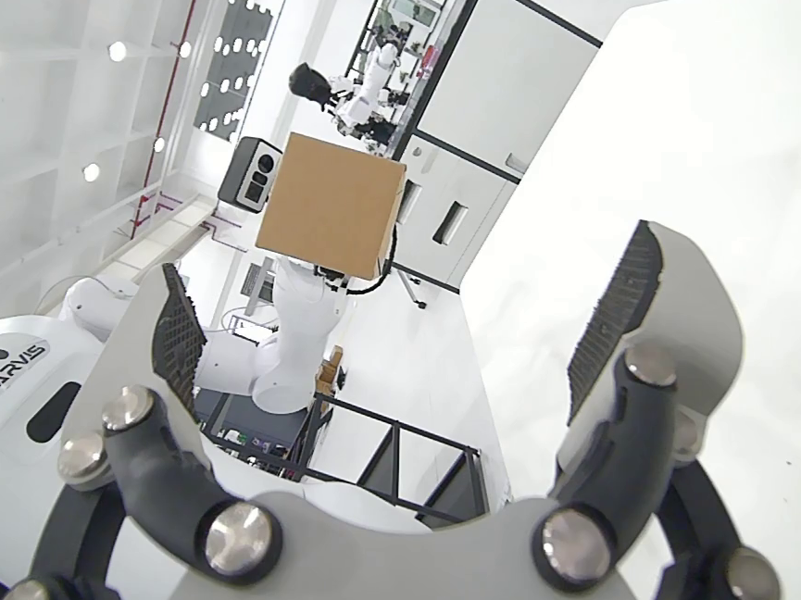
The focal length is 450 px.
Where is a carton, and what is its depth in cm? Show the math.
Position in the image: (329, 205)
Edges: (273, 188), (393, 224)
Apparent span = √((393 − 273)² + (224 − 188)²) = 125 px
Actual span ≈ 8.4 cm
Depth = focal length × actual span ÷ apparent span = 450 × 8.4 ÷ 125 = 30.2 cm
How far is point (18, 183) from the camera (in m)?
3.960
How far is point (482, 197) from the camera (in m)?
1.141
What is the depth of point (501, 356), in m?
0.646
